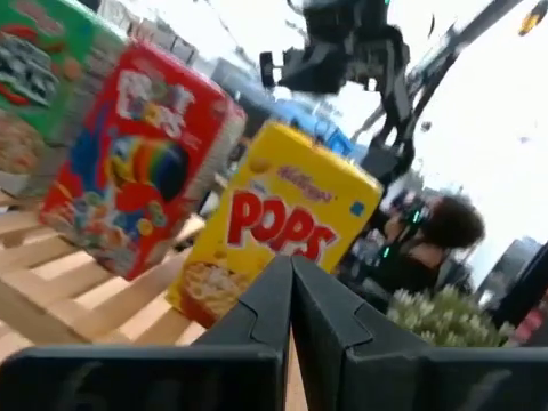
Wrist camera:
Query: Determine if the green box at pixel (40, 51) sits right or left of the red box at pixel (163, 125) in the picture.
Result: Left
Query: In the picture, would the yellow box at pixel (300, 198) be moved right or left to get to the red box at pixel (163, 125)?
Result: Left
Query: Which is it for the plant at pixel (445, 319) to reach the red box at pixel (163, 125): farther from the camera, or closer to it?
Result: Closer
Query: In the picture, would the green box at pixel (40, 51) be moved right or left to get to the plant at pixel (445, 319)?
Result: Right
Query: If a person carried the plant at pixel (445, 319) to the green box at pixel (40, 51), would they be moving it farther from the camera or closer to the camera?
Result: Closer
Query: Please say whether the red box at pixel (163, 125) is narrow enough for gripper fingers that open to 4 cm. (yes/no)
Result: No
Query: Compared to the plant at pixel (445, 319), is the yellow box at pixel (300, 198) down or up on screen?
Result: Up
